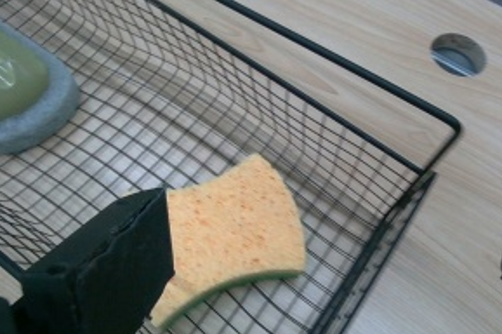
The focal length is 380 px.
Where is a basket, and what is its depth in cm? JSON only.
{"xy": [186, 106], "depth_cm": 27.7}
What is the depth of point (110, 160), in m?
0.26
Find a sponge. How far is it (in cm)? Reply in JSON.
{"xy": [233, 214], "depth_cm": 21.6}
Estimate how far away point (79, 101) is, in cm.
27.0
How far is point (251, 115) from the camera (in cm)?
27.9
